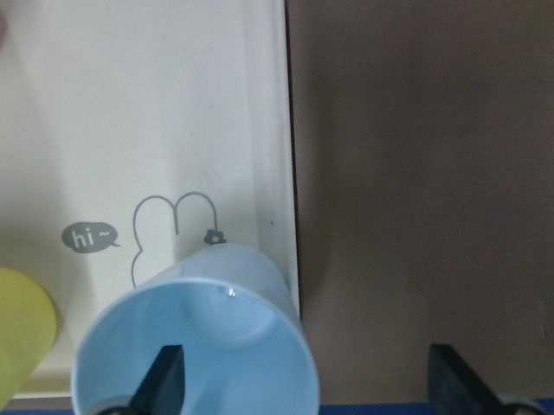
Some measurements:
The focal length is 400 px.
closer one? the surface at (233,55) / the surface at (380,364)
Answer in a sentence. Pretty sure it's the surface at (233,55).
Depth estimate for the surface at (185,247), please. Tell me briefly. Roughly 20.2 cm from the viewpoint.
Using depth, how far is the surface at (185,247) from the surface at (380,364)? Tell me briefly. Approximately 11.9 cm.
How far from the camera would you say the surface at (108,34) is? Tell me briefly. Somewhere near 18.3 cm.
Depth estimate for the surface at (349,287), please. Answer in a sentence. I'd estimate 20.5 cm.
What's the camera's distance to the surface at (394,232)? Tell me briefly. Roughly 19.9 cm.
